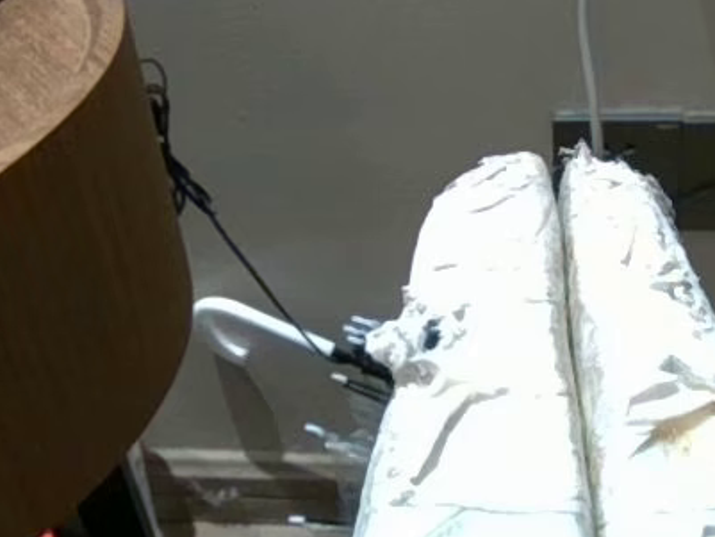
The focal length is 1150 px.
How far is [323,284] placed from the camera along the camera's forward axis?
0.894 meters

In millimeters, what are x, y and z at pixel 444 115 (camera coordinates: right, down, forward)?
(61, -105, 784)

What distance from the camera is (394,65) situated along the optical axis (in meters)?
0.767

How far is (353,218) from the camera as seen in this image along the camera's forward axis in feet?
2.791

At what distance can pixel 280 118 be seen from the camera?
2.653 ft

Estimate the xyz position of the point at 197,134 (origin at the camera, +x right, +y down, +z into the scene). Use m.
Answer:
(-0.113, -0.095, 0.829)

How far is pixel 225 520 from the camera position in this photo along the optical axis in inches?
41.64

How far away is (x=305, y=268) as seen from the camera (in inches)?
34.91

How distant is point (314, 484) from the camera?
1.026 meters

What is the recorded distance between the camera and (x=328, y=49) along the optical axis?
0.768 meters

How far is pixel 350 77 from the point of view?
779 millimetres

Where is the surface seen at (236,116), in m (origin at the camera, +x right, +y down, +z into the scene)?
(-0.084, -0.106, 0.815)
